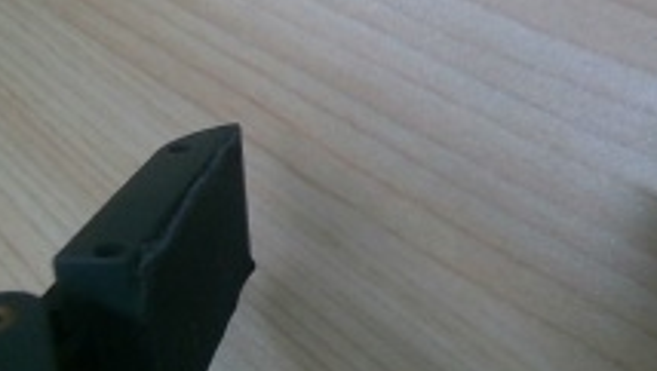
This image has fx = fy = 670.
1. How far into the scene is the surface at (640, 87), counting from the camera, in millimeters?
approx. 114mm
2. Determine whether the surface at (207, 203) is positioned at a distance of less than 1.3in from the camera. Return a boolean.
false
